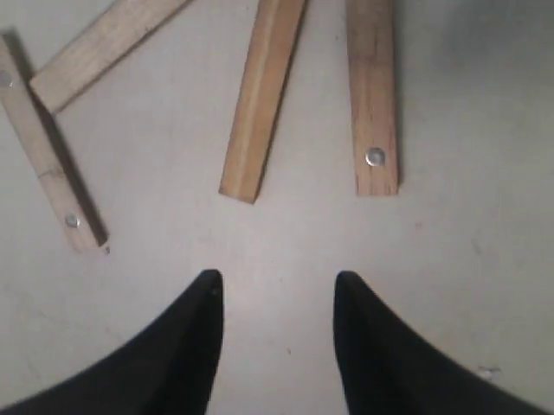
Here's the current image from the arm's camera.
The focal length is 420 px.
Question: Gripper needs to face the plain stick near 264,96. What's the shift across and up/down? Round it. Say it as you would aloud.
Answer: Left by one centimetre, up by four centimetres.

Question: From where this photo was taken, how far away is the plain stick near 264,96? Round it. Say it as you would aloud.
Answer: Nineteen centimetres.

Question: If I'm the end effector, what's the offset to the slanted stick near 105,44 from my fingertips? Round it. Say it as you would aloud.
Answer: Left by eight centimetres, up by six centimetres, forward by ten centimetres.

